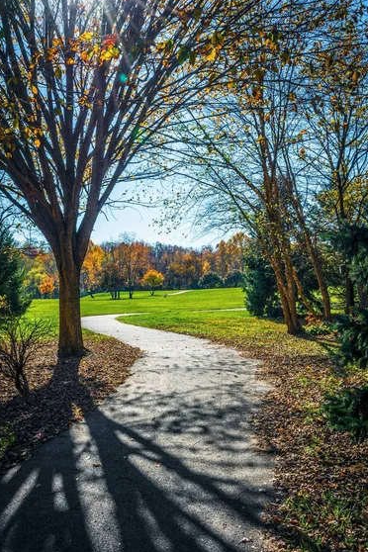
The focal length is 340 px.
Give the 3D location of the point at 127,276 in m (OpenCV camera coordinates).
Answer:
(-9.95, 0.12, 60.38)

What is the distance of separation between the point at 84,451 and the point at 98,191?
5975 millimetres

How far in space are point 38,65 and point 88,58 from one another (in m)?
1.38

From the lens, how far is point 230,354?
959 centimetres

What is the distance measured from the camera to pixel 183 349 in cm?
1048

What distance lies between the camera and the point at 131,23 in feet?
18.0

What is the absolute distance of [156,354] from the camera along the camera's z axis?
9.73 m

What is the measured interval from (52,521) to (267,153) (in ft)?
38.3

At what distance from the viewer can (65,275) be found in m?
8.63

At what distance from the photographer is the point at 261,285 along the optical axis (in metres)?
20.6

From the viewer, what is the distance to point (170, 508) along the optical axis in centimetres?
283

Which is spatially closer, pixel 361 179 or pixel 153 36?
pixel 153 36

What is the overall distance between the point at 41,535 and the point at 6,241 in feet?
44.1

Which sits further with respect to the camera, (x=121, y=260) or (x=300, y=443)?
(x=121, y=260)

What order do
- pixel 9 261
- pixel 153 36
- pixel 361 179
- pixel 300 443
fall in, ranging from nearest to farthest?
pixel 300 443, pixel 153 36, pixel 361 179, pixel 9 261

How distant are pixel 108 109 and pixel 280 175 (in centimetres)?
691

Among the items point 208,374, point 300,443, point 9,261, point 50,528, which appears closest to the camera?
point 50,528

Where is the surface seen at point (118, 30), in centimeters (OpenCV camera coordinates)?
(-101, -377, 537)

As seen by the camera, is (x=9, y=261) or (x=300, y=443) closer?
(x=300, y=443)

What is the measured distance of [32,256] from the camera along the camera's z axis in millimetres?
12296

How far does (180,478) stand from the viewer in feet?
10.8

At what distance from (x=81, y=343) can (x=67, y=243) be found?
8.75ft

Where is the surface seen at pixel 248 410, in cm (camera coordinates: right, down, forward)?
(97, 200, 510)
